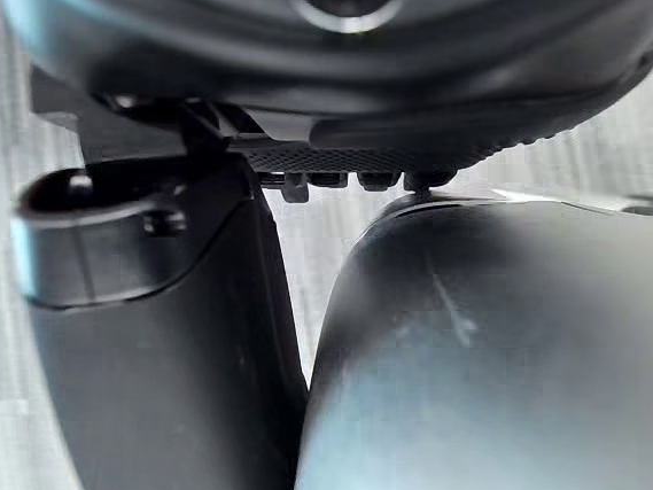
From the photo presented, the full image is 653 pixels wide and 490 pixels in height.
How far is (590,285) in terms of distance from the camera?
6.4cm

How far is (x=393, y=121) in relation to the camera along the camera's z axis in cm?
5.9

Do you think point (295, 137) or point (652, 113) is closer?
point (295, 137)

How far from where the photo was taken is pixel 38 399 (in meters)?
0.866

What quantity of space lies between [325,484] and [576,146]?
23.59 inches

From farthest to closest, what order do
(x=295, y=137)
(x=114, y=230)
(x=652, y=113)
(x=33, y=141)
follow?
1. (x=33, y=141)
2. (x=652, y=113)
3. (x=295, y=137)
4. (x=114, y=230)

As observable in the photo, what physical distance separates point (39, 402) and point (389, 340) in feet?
3.787

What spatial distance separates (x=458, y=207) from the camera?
10.4 cm

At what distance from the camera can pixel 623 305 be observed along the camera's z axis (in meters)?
0.059

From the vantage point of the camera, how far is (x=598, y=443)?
1.75 inches

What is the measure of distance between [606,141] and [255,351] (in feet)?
2.004

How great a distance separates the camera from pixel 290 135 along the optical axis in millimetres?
66

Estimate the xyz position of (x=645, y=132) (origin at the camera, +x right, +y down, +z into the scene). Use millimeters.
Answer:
(435, -153, 470)

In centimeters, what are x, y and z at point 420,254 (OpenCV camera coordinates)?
(2.2, 0.2, 8.1)

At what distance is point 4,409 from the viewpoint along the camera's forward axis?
3.018 feet

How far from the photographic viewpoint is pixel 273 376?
0.202 ft

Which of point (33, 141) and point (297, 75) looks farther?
point (33, 141)

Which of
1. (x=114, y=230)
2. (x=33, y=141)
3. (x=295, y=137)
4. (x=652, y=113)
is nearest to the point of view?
(x=114, y=230)

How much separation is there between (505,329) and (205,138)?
0.199ft

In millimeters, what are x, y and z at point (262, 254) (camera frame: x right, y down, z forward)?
(-11, 2, 62)

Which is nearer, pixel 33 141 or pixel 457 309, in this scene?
pixel 457 309
